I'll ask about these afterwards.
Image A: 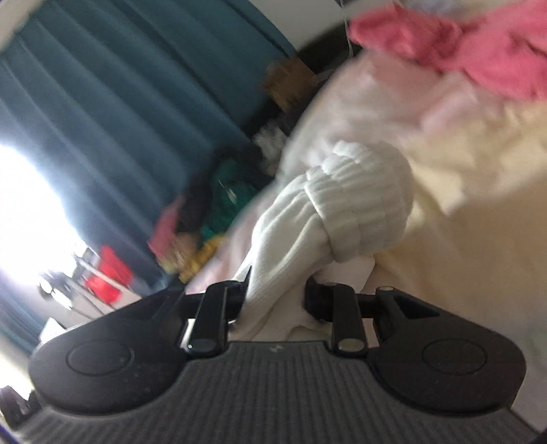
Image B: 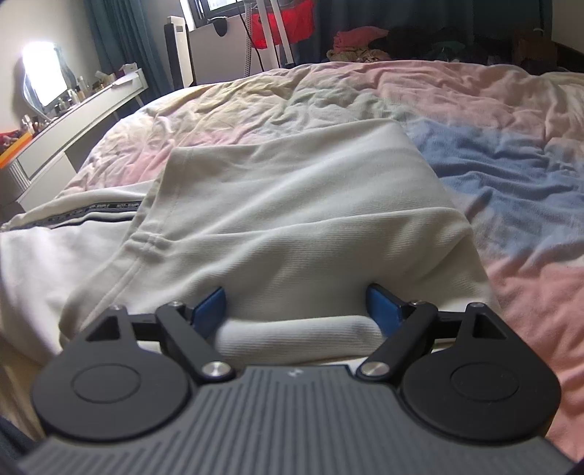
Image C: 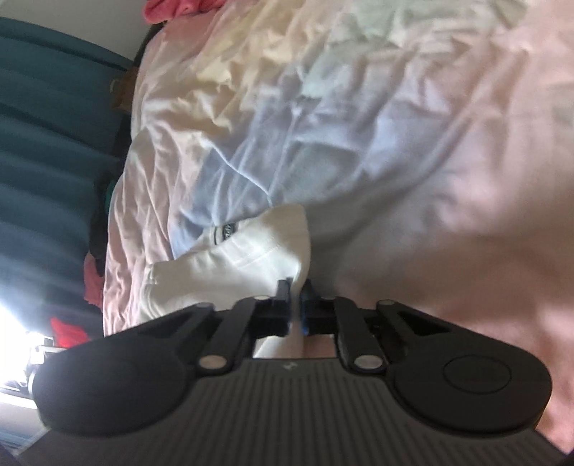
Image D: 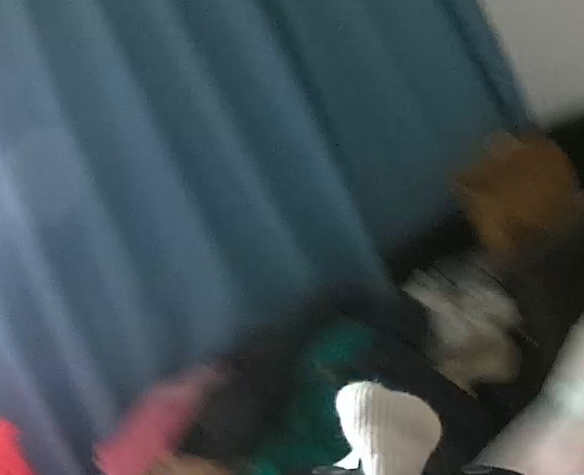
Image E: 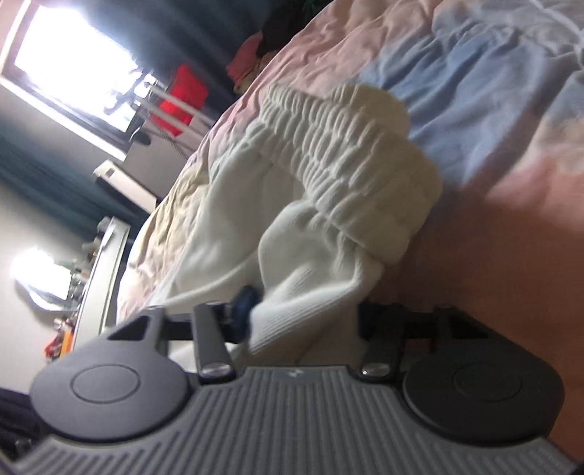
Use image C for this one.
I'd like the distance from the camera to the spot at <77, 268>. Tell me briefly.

Close to 113.2 cm.

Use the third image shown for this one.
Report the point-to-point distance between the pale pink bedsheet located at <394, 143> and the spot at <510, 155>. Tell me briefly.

Estimated: 7.3 cm.

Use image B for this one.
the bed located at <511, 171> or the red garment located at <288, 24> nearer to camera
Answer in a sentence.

That's the bed.

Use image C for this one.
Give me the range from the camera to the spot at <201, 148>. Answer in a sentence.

Its depth is about 31.1 cm.

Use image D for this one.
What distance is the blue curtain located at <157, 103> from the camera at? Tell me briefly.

137.1 cm from the camera.

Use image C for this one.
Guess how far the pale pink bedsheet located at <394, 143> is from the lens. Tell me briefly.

Close to 15.2 cm.

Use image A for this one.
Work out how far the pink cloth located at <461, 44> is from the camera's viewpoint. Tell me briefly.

Around 30.4 cm.

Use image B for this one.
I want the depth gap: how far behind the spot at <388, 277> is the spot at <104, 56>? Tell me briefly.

113.1 cm behind.

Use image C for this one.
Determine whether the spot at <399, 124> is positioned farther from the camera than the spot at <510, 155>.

yes

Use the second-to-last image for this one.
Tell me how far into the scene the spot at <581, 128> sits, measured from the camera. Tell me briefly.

Maybe 130.5 cm.

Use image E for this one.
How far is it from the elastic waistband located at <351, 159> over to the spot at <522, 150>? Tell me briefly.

~11.3 cm

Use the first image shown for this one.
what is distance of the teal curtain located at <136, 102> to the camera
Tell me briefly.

About 117.5 cm from the camera.

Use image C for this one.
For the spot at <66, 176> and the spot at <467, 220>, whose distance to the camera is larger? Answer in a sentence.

It's the spot at <66, 176>.

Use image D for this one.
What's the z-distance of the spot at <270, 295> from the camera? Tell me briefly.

About 141.0 cm from the camera.

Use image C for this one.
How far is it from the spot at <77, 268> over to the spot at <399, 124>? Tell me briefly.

Roughly 165.2 cm in a straight line.

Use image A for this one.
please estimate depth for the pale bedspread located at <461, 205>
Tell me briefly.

About 21.6 cm.

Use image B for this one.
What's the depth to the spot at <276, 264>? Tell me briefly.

13.9 cm from the camera.

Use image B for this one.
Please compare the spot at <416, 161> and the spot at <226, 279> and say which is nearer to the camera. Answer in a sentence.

It's the spot at <226, 279>.

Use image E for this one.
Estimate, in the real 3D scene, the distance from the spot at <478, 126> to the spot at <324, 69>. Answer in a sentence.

The distance is about 27.6 cm.

